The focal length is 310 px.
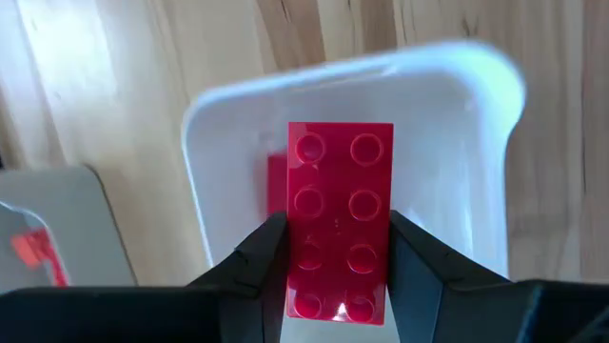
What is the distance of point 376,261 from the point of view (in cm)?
9.0

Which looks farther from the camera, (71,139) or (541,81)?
(71,139)

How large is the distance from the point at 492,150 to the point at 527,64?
0.161 feet

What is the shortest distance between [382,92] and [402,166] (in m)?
0.047

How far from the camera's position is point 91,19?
24.7 centimetres

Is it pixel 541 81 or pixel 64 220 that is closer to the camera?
pixel 541 81

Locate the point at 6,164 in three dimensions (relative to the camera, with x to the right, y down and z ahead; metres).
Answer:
(-0.317, -0.011, 0.321)

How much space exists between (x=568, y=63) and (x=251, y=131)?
0.189 meters

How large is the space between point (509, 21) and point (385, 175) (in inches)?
5.59

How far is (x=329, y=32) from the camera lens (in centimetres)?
19.4

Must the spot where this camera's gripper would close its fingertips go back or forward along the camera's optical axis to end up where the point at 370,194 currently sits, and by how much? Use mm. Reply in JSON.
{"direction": "back", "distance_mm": 21}

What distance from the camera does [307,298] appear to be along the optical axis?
0.308ft

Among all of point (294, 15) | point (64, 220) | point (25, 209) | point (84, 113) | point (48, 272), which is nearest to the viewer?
point (294, 15)

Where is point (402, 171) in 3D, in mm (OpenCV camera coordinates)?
(60, -2, 195)

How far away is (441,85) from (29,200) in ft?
0.969

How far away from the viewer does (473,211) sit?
0.188 m

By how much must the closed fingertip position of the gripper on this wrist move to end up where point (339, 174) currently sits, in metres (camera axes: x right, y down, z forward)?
(-0.001, -0.019, -0.020)

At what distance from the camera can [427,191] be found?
0.193 metres

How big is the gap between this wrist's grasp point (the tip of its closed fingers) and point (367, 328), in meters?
0.154

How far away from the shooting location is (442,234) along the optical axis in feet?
0.644

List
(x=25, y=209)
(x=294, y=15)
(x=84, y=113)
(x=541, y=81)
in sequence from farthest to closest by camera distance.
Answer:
(x=84, y=113) > (x=25, y=209) > (x=294, y=15) > (x=541, y=81)

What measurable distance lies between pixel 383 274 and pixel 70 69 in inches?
12.29

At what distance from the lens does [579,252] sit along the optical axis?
17.8cm

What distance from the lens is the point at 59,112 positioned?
0.924 feet

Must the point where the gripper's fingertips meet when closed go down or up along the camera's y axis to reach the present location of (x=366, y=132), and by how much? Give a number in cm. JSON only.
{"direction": "up", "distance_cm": 3.1}

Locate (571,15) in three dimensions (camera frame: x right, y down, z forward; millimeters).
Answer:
(135, -81, 156)
